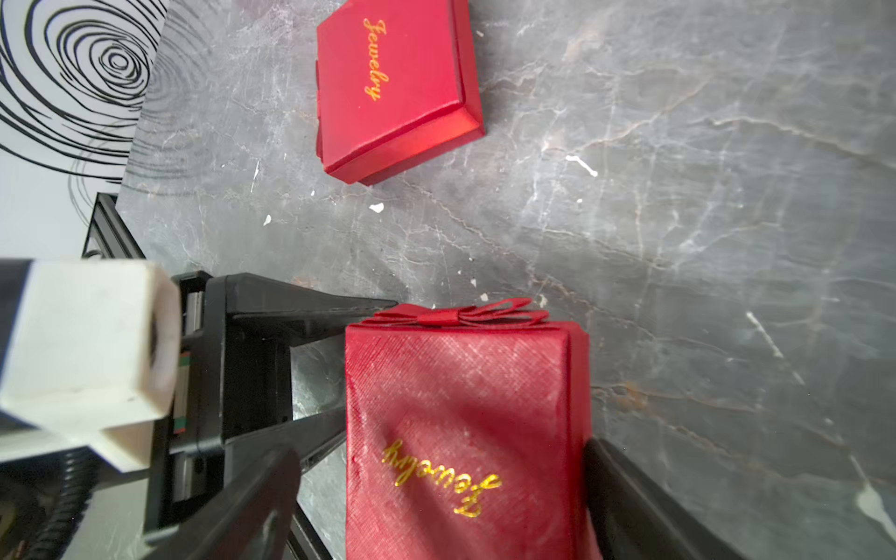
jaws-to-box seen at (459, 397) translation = 0.6 cm to the right, 1.5 cm up and 0.7 cm forward
